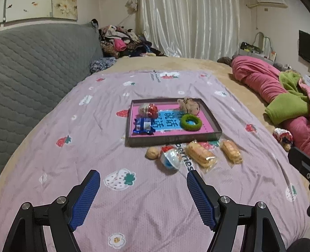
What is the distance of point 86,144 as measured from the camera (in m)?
0.391

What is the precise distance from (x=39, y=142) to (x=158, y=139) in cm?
43.5

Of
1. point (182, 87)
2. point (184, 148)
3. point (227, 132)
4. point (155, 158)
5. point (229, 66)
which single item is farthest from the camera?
point (229, 66)

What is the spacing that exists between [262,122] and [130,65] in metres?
1.184

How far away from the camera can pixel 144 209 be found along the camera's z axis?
244 millimetres

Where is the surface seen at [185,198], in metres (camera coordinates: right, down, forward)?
(0.069, 0.156, 0.263)

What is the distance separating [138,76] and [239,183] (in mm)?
823

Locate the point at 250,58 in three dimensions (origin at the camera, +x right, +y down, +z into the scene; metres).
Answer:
(0.756, -0.538, 0.787)

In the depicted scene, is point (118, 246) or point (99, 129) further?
point (99, 129)

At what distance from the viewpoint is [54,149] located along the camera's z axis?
36.2 cm

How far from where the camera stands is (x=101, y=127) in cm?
46.4

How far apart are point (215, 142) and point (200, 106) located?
207 mm

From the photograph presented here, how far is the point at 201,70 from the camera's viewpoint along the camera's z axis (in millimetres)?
1077

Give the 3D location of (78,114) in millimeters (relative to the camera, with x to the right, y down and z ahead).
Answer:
(-324, -52, 525)

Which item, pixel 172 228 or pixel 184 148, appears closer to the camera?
pixel 172 228

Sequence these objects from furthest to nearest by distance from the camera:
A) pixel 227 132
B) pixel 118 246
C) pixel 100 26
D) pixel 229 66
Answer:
pixel 100 26 > pixel 229 66 > pixel 227 132 > pixel 118 246

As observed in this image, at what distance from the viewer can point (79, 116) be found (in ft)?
1.702

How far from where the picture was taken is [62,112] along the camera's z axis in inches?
21.10

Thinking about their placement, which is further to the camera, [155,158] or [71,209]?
[155,158]

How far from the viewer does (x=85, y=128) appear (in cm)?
45.4

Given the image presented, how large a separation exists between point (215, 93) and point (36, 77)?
99.0 centimetres

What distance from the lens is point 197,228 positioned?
205 millimetres

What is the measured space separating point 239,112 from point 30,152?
0.879 meters
